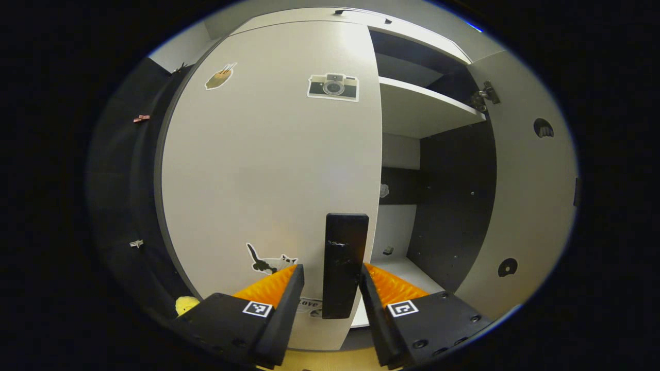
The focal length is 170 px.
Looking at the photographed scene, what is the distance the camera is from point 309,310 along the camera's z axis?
15.7 cm

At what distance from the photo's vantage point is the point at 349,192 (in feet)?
0.468

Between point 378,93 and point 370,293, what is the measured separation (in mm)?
193

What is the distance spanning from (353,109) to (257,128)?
0.091 metres

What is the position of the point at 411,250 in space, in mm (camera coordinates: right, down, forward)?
(276, 235, 465)

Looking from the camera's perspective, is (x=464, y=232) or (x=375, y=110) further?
(x=464, y=232)

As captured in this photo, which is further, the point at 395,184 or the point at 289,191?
the point at 395,184

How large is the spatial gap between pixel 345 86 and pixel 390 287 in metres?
0.198

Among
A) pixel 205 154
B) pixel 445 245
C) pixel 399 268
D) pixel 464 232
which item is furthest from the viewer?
pixel 399 268

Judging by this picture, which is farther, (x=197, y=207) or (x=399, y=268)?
(x=399, y=268)

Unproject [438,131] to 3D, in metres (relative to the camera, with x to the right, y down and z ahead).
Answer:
(0.278, -0.164, 0.328)

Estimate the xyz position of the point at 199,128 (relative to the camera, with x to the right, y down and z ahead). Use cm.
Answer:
(-14.0, -7.5, 12.6)

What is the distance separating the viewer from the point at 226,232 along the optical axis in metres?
0.140

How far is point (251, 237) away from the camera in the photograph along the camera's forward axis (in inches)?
5.58

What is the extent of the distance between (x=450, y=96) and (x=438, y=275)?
0.507m

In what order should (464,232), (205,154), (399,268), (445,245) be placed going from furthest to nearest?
(399,268) → (445,245) → (464,232) → (205,154)

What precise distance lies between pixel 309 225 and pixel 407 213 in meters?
0.434

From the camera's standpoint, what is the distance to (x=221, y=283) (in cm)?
14.6

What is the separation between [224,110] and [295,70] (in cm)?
8.7

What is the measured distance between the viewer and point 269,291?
0.087 metres

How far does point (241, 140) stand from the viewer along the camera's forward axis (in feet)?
0.434

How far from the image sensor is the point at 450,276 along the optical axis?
0.251m

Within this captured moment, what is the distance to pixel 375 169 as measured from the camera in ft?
0.464
